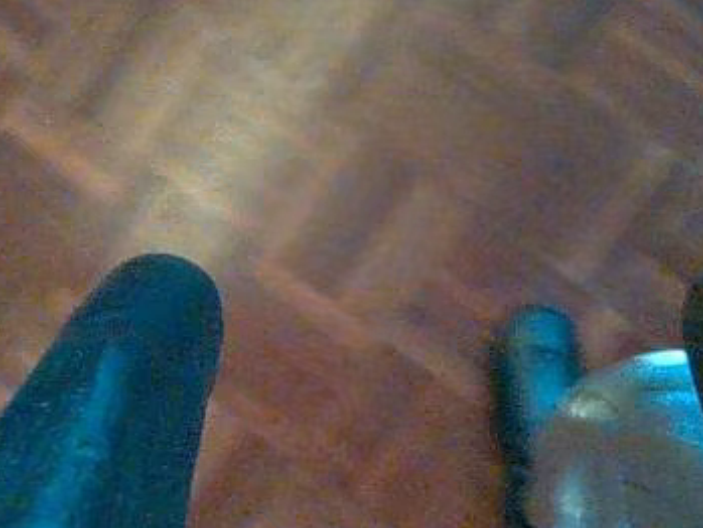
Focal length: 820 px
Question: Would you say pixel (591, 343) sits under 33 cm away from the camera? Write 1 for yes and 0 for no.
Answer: 0

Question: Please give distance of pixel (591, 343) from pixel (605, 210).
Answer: about 10.3 cm

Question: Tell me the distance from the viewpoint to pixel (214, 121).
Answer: about 65.9 cm

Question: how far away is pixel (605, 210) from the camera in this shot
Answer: about 61.9 cm

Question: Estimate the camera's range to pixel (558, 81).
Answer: about 62.2 cm

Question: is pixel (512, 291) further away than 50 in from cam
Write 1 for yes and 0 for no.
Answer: 0

